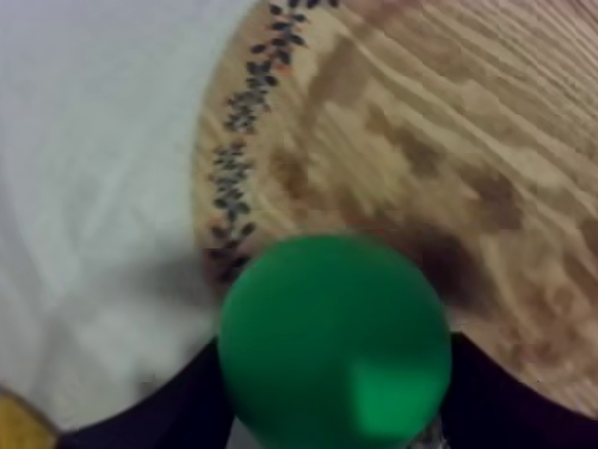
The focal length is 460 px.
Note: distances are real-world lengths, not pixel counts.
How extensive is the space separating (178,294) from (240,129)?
10.3 centimetres

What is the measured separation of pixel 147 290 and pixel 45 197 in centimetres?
10.7

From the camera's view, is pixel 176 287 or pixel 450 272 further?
pixel 176 287

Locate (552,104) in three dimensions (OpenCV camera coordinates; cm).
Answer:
(13.5, -6.5, 21.6)

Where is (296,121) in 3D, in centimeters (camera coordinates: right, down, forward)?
(-0.2, -5.6, 24.6)

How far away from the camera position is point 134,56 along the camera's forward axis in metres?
0.274

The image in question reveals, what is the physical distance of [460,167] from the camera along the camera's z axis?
0.228m

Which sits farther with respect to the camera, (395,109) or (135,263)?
(135,263)

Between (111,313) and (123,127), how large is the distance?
4.74 inches

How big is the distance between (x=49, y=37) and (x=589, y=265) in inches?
15.35

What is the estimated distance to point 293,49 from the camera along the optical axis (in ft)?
0.801

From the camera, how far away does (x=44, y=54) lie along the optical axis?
0.293 metres

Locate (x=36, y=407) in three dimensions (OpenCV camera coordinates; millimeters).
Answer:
(-204, 139, 294)

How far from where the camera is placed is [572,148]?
214 mm

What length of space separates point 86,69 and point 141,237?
126 millimetres

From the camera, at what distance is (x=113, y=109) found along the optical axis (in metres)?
0.280

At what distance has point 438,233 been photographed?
0.232m

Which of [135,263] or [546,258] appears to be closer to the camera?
[546,258]

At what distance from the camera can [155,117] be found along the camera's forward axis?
27.1cm

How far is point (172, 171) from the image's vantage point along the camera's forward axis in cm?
26.9
